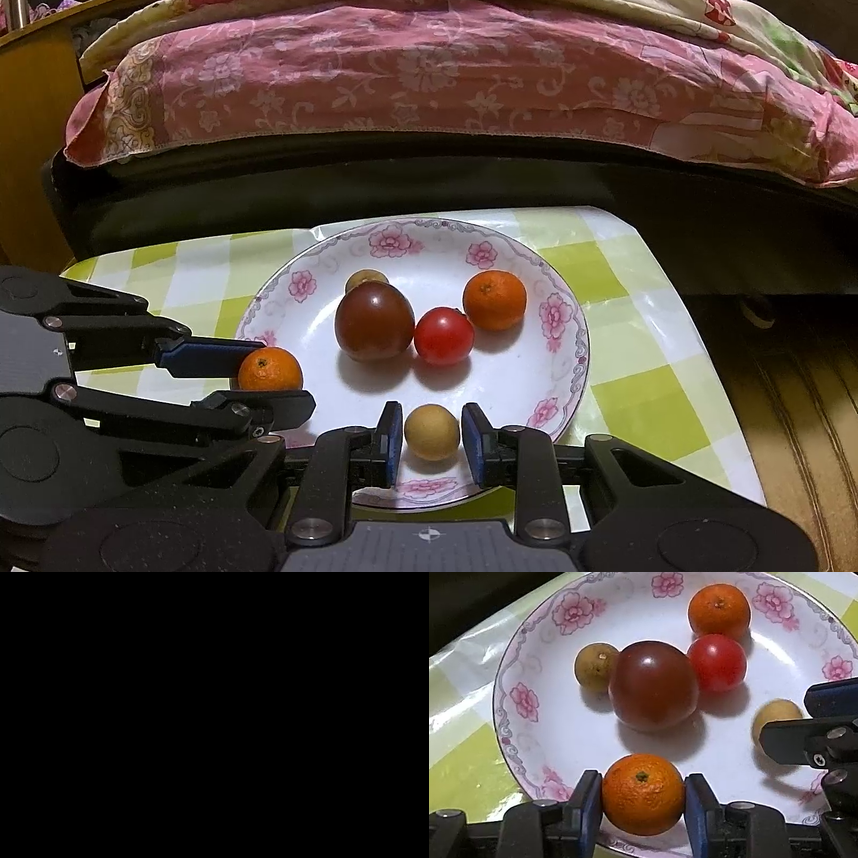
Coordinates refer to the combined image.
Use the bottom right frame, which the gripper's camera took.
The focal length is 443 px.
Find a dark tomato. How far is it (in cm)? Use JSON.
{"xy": [654, 685], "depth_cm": 18.9}
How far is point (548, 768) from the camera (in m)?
0.184
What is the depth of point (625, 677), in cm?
19.1
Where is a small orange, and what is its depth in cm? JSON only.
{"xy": [642, 793], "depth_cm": 13.8}
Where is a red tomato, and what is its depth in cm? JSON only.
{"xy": [718, 664], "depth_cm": 20.9}
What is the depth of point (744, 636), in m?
0.250
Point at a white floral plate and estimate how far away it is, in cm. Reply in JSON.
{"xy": [784, 647], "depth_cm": 24.1}
